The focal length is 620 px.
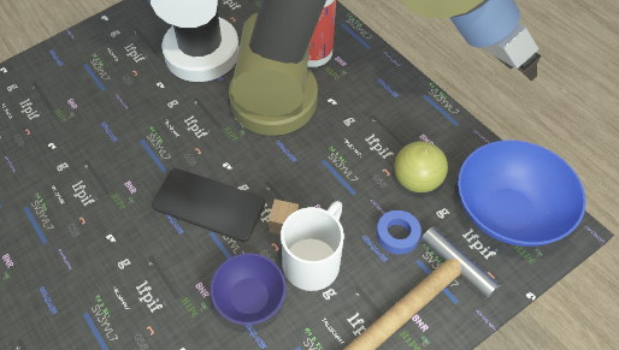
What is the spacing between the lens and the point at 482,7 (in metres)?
0.782

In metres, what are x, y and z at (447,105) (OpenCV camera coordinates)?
(0.214, -0.109, 1.000)

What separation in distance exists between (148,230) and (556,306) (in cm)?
114.0

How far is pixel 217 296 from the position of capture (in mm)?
802

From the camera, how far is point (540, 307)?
1606mm

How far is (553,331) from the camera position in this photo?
1575mm

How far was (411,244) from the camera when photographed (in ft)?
2.791

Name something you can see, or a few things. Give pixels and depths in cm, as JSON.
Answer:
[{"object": "phone", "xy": [208, 205], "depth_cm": 88.9}, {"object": "bowl", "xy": [248, 289], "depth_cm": 82.7}, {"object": "hammer", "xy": [390, 322], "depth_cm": 78.7}, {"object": "mug", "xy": [312, 244], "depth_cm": 86.4}]

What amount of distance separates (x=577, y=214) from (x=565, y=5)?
1535 mm

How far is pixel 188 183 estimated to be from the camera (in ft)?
2.976

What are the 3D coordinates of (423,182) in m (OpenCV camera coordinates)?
(0.154, 0.010, 0.869)

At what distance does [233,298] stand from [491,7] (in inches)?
19.37

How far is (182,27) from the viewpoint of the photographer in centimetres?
92.4

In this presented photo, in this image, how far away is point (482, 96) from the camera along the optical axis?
1.954m

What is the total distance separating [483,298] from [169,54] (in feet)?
1.986
